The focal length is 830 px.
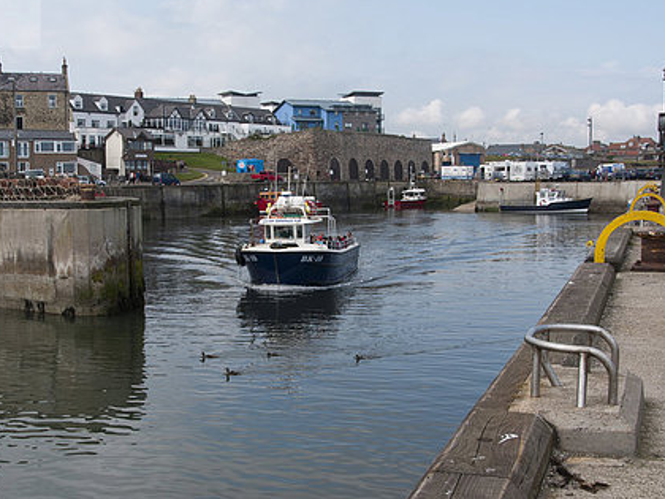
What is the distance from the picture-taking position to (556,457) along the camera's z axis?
7.06 m

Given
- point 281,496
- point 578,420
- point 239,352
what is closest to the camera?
point 578,420

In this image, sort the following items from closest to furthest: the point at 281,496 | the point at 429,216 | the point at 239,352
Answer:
the point at 281,496
the point at 239,352
the point at 429,216

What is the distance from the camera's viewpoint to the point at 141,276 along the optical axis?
25152 millimetres

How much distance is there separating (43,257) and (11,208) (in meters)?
1.98

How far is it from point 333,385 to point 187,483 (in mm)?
5472

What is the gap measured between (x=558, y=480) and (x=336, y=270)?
78.8ft

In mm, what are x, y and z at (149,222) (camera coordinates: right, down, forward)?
(-14607, -2149, 65539)

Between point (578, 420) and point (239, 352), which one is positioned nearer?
point (578, 420)

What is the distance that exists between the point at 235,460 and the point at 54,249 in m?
13.1

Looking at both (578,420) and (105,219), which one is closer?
(578,420)

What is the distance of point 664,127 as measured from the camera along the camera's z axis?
32.9 metres

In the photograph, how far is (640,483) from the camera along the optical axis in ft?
21.4

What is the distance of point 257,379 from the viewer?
16.6m

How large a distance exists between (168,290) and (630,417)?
2357 centimetres

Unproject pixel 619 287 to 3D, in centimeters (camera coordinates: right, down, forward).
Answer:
(554, 73, 1646)

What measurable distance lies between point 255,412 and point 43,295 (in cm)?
1157

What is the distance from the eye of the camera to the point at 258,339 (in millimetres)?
21131

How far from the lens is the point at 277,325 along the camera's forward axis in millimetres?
23268

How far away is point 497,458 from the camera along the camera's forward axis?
21.1 feet

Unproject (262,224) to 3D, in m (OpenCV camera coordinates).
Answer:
(-2.53, -0.91, 29.68)

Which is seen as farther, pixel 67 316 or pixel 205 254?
pixel 205 254

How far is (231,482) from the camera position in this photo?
1091 centimetres
